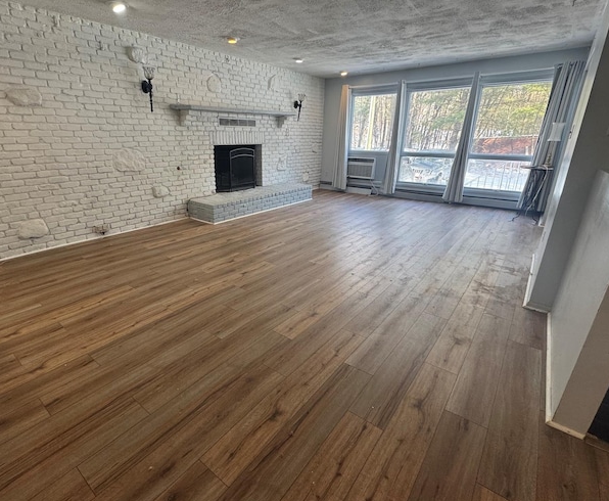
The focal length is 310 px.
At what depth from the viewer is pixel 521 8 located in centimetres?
296

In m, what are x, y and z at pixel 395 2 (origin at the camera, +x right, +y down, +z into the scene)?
(0.83, -2.25, 2.78)

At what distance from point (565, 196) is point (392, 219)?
112 inches

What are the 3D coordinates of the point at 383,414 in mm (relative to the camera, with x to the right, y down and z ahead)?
(388, 802, 1504)

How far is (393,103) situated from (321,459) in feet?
22.0

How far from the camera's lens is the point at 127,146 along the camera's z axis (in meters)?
3.96

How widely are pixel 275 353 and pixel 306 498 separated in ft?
2.77

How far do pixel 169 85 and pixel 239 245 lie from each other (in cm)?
248

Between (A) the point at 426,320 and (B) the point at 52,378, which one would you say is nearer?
(B) the point at 52,378

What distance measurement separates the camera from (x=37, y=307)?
7.82 ft

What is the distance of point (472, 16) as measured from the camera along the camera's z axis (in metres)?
3.15

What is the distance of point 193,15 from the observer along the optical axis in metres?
3.16

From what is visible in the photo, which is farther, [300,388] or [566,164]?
[566,164]

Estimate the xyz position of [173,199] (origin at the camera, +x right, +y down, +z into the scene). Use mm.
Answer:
(-1967, -760, 4648)

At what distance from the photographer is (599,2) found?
278cm

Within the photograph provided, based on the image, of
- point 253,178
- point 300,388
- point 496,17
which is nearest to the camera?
point 300,388

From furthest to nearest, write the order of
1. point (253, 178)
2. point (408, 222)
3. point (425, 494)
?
1. point (253, 178)
2. point (408, 222)
3. point (425, 494)

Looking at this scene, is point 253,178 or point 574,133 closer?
point 574,133

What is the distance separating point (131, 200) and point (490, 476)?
178 inches

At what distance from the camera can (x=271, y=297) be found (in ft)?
8.48

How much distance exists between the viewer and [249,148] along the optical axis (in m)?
5.69

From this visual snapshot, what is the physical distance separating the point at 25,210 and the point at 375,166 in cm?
600

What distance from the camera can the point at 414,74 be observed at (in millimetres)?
5830
